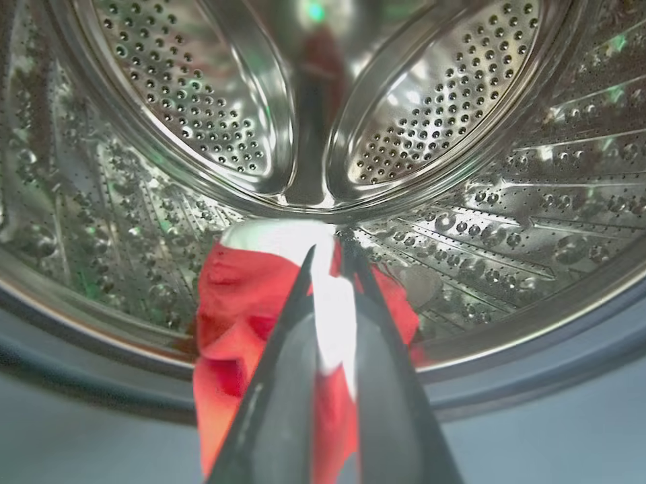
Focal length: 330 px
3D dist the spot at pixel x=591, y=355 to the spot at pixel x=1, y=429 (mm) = 253
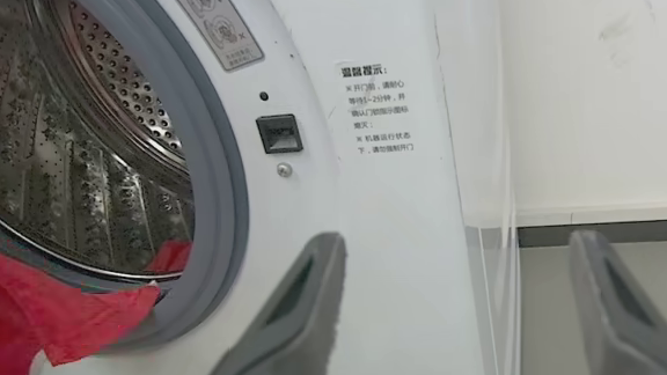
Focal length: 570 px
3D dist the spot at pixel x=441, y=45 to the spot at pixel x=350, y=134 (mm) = 65
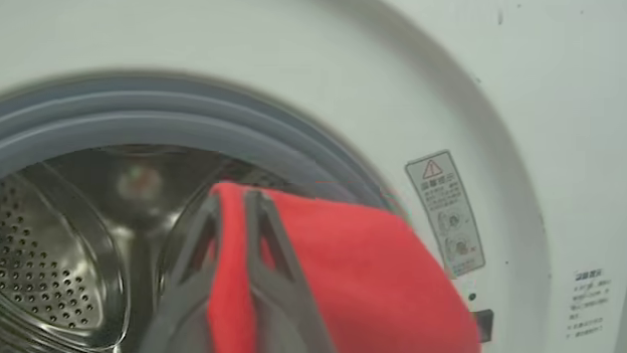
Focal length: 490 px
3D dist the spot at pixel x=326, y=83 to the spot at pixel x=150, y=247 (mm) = 467
